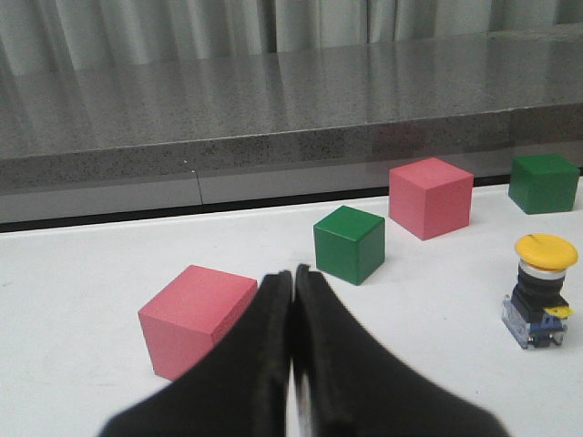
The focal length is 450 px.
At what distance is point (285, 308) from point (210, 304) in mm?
221

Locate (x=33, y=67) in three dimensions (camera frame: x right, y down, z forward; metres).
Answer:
(-0.628, -0.317, 1.093)

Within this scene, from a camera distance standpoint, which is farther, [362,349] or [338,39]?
[338,39]

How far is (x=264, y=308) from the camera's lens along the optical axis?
0.325ft

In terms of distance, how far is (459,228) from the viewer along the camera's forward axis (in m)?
0.475

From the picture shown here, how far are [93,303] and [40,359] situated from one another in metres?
0.068

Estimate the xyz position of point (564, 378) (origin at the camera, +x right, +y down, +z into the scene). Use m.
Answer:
(0.182, 0.120, 0.300)

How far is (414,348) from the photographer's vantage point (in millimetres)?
335

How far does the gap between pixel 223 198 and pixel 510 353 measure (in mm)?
359

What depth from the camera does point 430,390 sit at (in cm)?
6.5

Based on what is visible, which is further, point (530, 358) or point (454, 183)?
point (454, 183)

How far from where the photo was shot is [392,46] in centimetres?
99.8

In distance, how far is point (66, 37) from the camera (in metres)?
1.050

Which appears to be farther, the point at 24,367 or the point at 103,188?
the point at 103,188

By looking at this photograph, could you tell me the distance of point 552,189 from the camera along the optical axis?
0.474 m

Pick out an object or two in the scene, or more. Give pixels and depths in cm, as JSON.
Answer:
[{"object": "button", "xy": [542, 289], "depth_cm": 30.9}]

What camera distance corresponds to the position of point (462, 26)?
1109 millimetres
